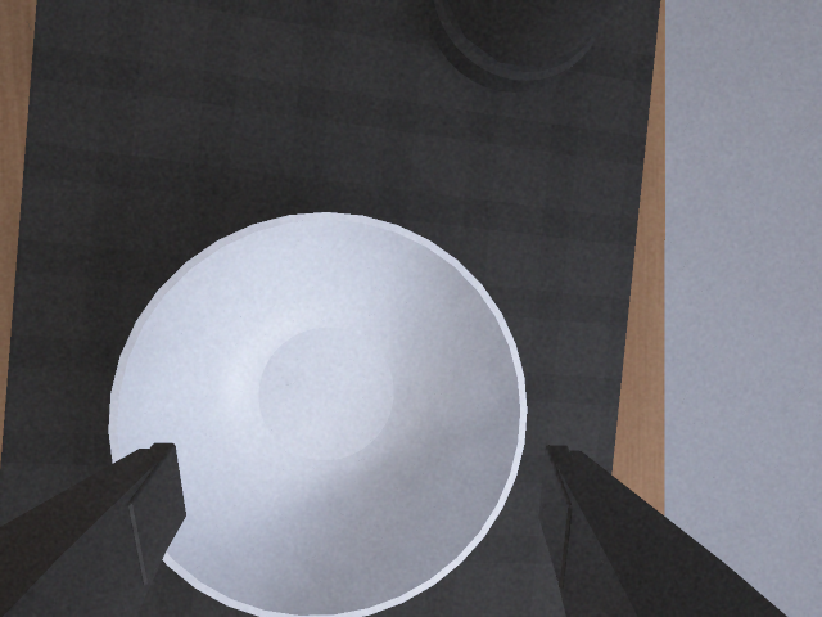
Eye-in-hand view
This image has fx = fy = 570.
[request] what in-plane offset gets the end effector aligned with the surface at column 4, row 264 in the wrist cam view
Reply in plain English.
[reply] 175 mm left and 16 mm up to line up with the surface at column 4, row 264.
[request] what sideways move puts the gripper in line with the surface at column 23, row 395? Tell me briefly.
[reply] 168 mm left, approximately.
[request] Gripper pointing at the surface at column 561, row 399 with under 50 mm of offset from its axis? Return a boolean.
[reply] False
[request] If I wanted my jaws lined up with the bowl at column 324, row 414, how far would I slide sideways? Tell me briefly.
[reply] Best guess: 33 mm left.
